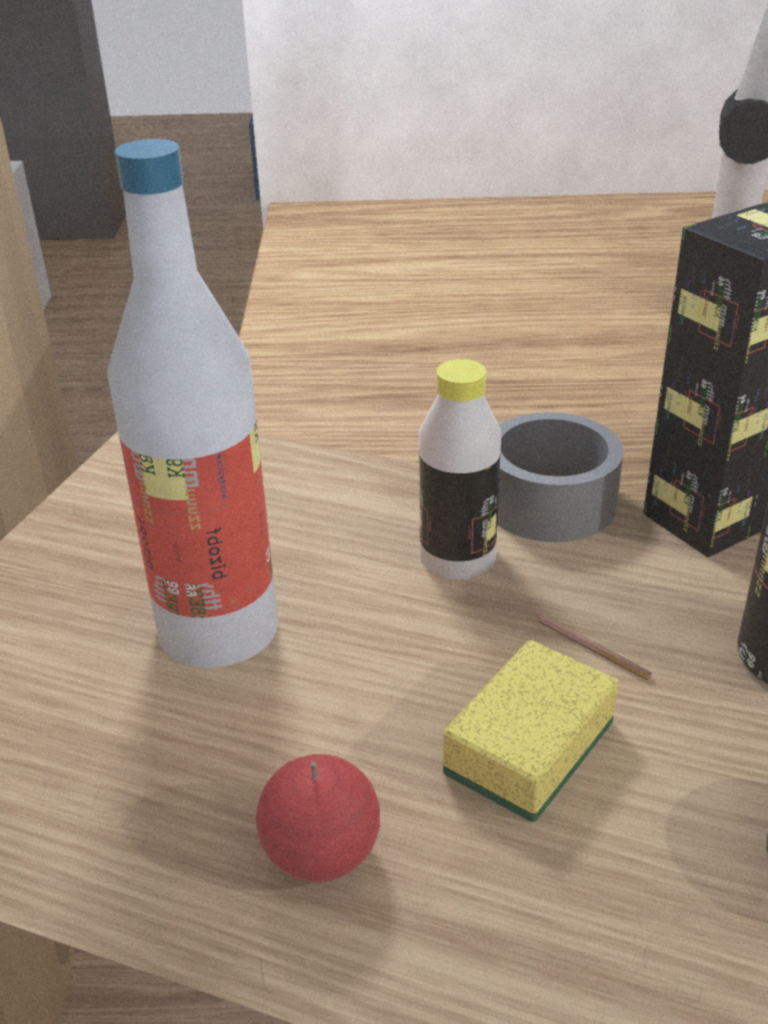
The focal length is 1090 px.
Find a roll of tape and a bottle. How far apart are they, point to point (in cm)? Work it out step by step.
Roll of tape: at (553, 496), depth ≈ 73.5 cm
Bottle: at (188, 432), depth ≈ 56.7 cm
Gap across the image ≈ 21.8 cm
Depth gap = 73.5 − 56.7 = 16.8 cm
Straight-line distance = √(gap across the image² + depth gap²) = √(21.8² + 16.8²) = 27.5 cm
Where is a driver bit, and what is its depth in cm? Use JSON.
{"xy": [595, 647], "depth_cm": 66.3}
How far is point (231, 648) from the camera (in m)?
0.66
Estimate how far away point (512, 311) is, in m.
1.06
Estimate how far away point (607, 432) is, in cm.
78.1
